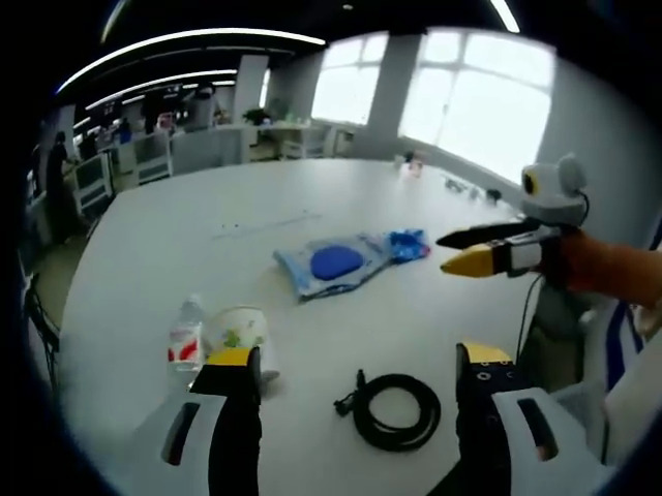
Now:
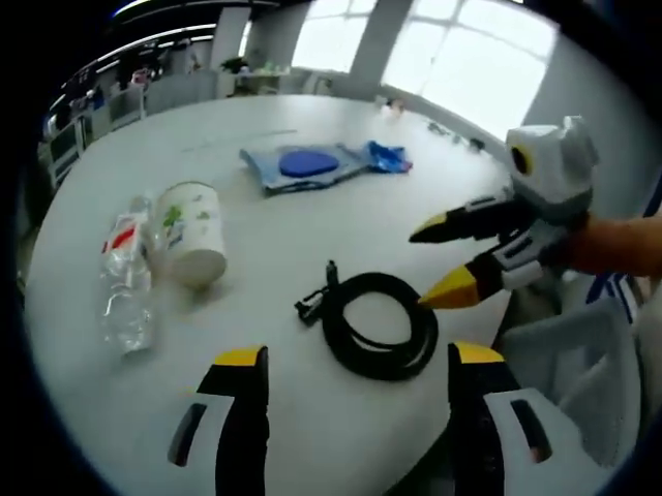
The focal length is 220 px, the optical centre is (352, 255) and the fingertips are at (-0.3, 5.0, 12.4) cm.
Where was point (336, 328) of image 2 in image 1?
[363, 420]
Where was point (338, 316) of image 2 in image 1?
[365, 411]
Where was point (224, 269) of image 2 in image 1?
[276, 377]
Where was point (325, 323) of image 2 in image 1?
[355, 414]
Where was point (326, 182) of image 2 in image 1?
[353, 284]
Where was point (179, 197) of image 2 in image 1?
[235, 322]
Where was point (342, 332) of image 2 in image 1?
[368, 422]
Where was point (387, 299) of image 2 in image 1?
[402, 391]
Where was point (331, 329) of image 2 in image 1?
[359, 420]
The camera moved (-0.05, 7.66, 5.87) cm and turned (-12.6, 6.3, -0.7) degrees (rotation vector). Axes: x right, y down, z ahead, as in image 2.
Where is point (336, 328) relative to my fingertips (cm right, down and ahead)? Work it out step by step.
Same point in image 1: (363, 420)
Lens distortion: too large to triangulate
Estimated depth ≈ 17.0 cm
Right of the camera ≈ -1.3 cm
Down from the camera ≈ 5.9 cm
Offset = (right, down, depth) − fingertips = (-1.3, 5.9, 17.0) − (-0.3, 5.0, 12.4) = (-1.0, 0.9, 4.6) cm
Between the fingers? no
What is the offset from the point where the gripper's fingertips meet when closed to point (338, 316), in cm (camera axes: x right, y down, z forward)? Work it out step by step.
Same point in image 1: (365, 411)
Lens distortion: too large to triangulate
Estimated depth ≈ 17.6 cm
Right of the camera ≈ -1.1 cm
Down from the camera ≈ 5.1 cm
Offset = (right, down, depth) − fingertips = (-1.1, 5.1, 17.6) − (-0.3, 5.0, 12.4) = (-0.8, 0.1, 5.2) cm
Between the fingers? no
